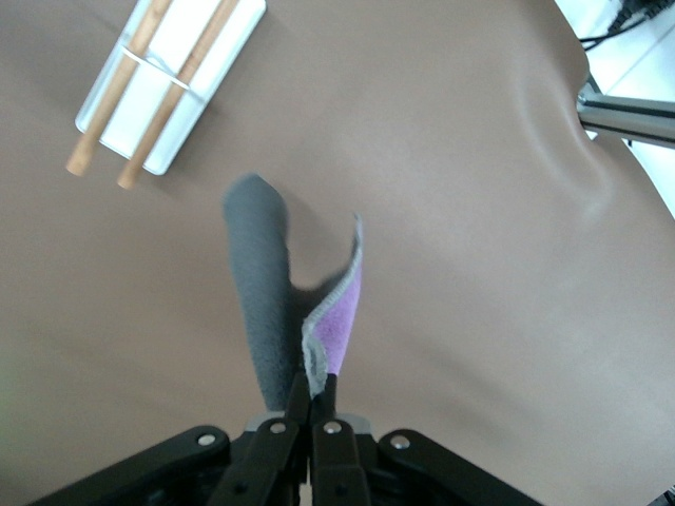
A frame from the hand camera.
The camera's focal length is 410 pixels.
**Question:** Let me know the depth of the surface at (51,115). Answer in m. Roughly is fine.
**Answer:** about 0.46 m

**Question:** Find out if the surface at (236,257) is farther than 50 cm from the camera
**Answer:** no

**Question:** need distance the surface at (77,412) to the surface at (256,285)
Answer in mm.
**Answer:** about 608 mm

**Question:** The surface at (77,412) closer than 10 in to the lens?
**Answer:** no

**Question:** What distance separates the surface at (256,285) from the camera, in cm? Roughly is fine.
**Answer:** about 20 cm

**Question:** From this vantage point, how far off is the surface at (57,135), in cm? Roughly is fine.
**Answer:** about 47 cm

